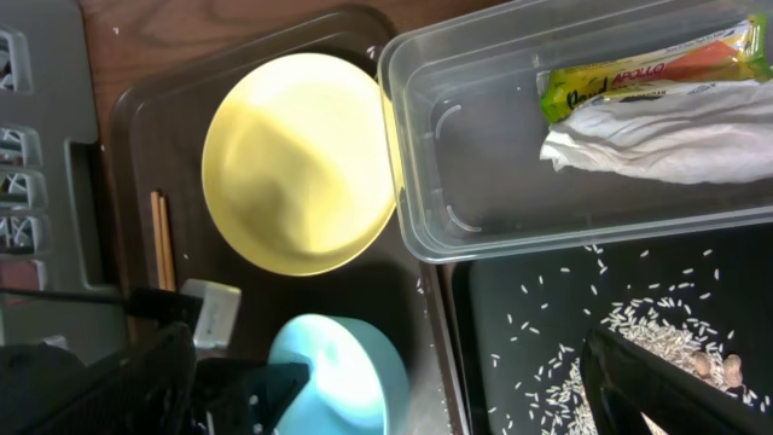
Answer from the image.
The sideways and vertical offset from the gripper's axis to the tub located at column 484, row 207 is 77 millimeters right and 48 millimeters down.
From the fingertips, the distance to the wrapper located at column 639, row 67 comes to 273 millimeters.
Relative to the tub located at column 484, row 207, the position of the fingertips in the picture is lower.
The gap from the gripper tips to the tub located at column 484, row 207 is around 225 millimeters.
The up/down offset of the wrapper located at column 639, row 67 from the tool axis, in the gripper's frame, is 54 millimeters up.
